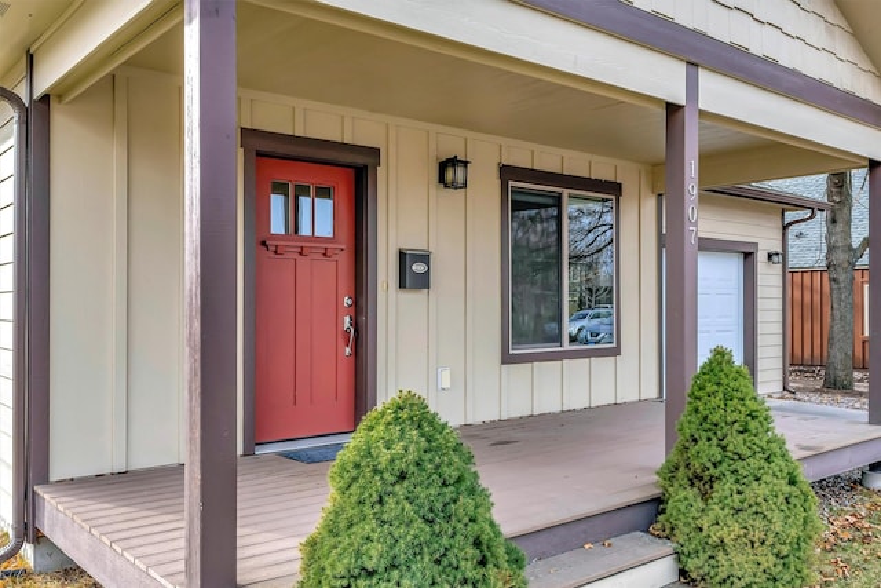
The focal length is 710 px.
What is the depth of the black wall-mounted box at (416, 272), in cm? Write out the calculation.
Endpoints: (414, 249), (414, 290)
Actual size ≈ 29.1 cm
Size in pixels = 290 − 249 = 41 px
Distance from the camera = focal length × actual size / size in pixels = 710 × 29.1 / 41 = 503.9 cm
